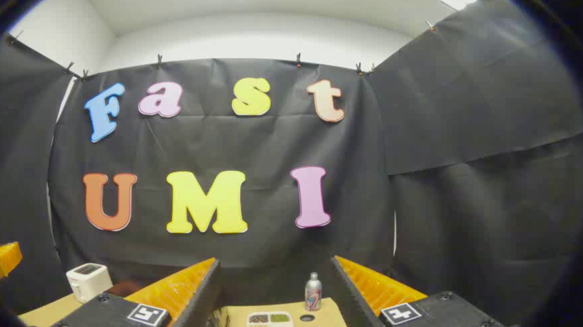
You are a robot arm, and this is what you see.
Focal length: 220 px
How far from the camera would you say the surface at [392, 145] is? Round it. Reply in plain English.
From the lens, the surface at [392, 145] is about 100 cm away.
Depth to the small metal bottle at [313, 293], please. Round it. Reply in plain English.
From the viewpoint of this photo, the small metal bottle at [313, 293] is 65 cm away.
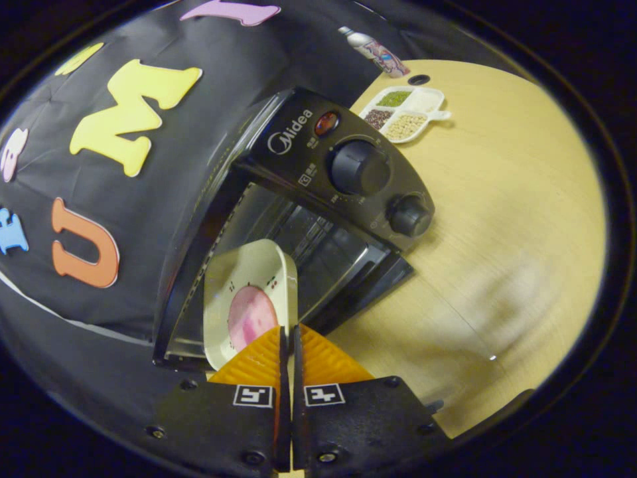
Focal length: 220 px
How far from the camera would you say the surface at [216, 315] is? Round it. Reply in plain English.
From the lens, the surface at [216, 315] is about 19 cm away.
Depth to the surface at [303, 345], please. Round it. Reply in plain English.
From the viewpoint of this photo, the surface at [303, 345] is 11 cm away.
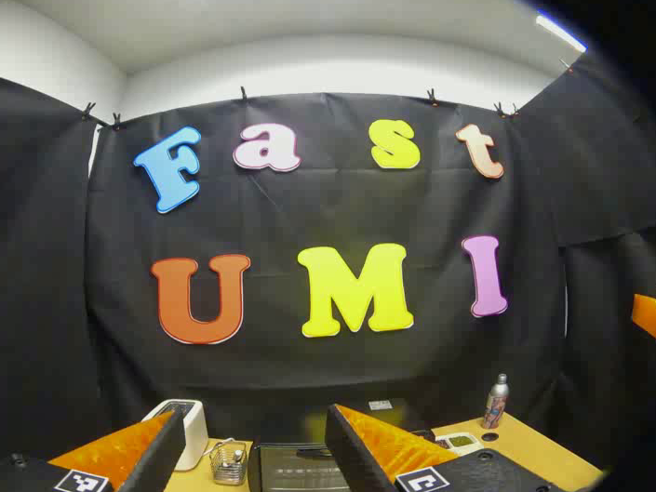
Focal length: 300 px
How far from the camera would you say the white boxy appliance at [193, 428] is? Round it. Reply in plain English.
From the lens, the white boxy appliance at [193, 428] is about 50 cm away.
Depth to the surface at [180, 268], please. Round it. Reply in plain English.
From the viewpoint of this photo, the surface at [180, 268] is 80 cm away.
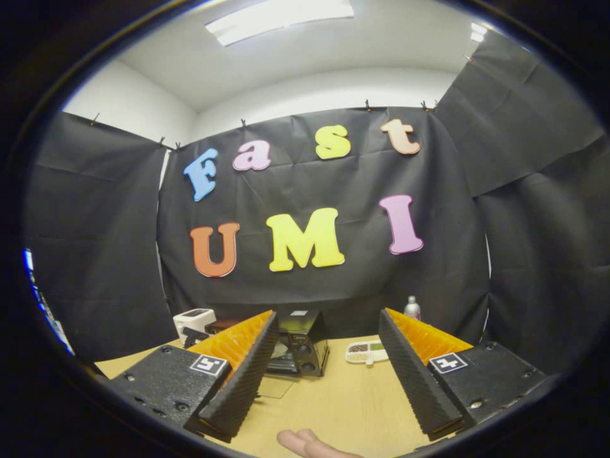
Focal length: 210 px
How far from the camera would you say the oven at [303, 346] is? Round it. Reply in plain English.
From the lens, the oven at [303, 346] is about 44 cm away.
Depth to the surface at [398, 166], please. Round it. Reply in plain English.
From the viewpoint of this photo, the surface at [398, 166] is 87 cm away.
